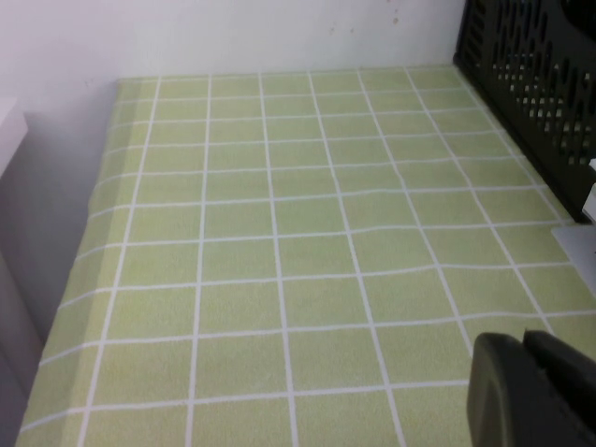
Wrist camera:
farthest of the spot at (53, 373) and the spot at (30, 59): spot at (30, 59)
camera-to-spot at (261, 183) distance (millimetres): 424
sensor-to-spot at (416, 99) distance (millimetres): 529
